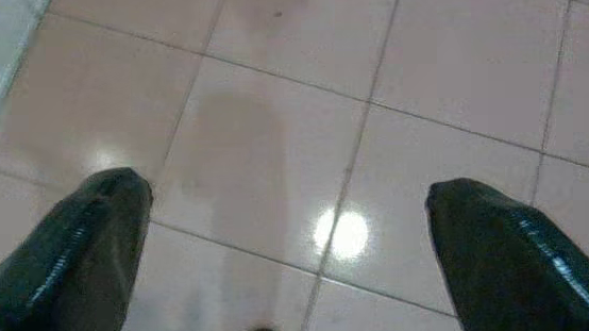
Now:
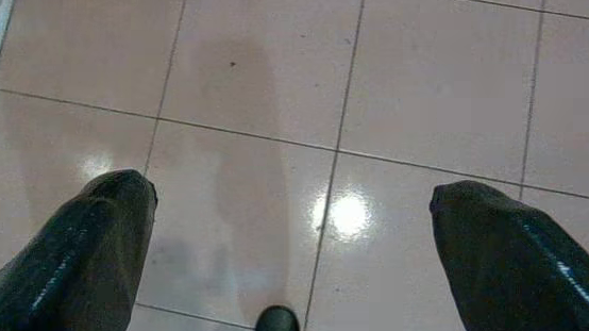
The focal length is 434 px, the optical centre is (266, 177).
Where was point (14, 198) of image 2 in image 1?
[43, 97]
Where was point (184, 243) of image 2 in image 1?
[205, 156]
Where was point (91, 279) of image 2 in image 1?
on the gripper
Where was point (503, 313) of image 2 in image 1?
on the gripper
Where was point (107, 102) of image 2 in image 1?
[145, 19]
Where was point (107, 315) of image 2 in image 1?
on the gripper
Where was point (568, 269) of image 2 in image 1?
on the gripper
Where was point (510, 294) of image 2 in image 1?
on the gripper
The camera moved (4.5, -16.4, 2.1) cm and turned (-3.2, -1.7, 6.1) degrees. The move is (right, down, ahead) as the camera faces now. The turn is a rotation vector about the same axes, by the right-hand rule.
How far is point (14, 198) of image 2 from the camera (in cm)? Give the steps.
In image 1: (43, 97)
Lens distortion: small
Corrected for the turn = (43, 97) rotated by (3.2, 1.7, -6.1) degrees = (48, 97)
Disparity in y = 97 - 198 = -101 px
Pixels from centre = 97 - 177 = -80 px
Depth = (focal length × move down - pixels from centre × move ahead) / disparity = (434 × (-16.4) - (-80) × 2.1) / (-101) = (-7117.6 - (-168)) / (-101) = -6949.6 / (-101) = 68.8 cm
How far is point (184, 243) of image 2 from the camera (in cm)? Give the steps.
In image 1: (205, 156)
Lens distortion: small
Corrected for the turn = (205, 156) rotated by (3.2, 1.7, -6.1) degrees = (215, 138)
Disparity in y = 138 - 243 = -105 px
Pixels from centre = 138 - 177 = -39 px
Depth = (focal length × move down - pixels from centre × move ahead) / disparity = (434 × (-16.4) - (-39) × 2.1) / (-105) = (-7117.6 - (-81.9)) / (-105) = -7035.7 / (-105) = 67.0 cm
